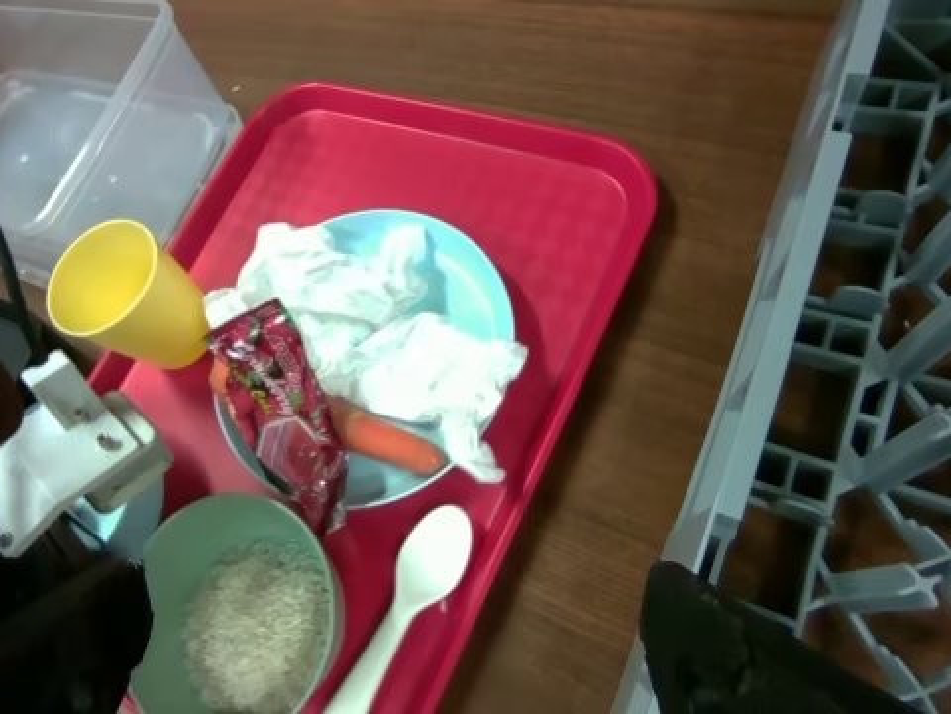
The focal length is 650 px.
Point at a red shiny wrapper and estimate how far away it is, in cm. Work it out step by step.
Pixel: (280, 409)
Opposite edges: (241, 315), (328, 528)
Span in the image = sqrt((328 - 241)^2 + (528 - 315)^2) = 230 px
True span: about 12.2 cm
Depth = focal length * true span / span in the image = 650 * 12.2 / 230 = 34.5 cm
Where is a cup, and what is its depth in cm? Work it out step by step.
Pixel: (107, 260)
Opposite edges: (115, 349), (153, 239)
Span in the image = sqrt((153 - 115)^2 + (349 - 239)^2) = 116 px
True span: about 7.0 cm
Depth = focal length * true span / span in the image = 650 * 7.0 / 116 = 39.2 cm
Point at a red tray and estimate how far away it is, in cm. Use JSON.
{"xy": [543, 189], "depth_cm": 39.6}
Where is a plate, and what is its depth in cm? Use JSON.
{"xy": [468, 298], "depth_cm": 36.8}
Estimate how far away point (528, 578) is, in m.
0.321
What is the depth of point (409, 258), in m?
0.393
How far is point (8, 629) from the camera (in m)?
0.069
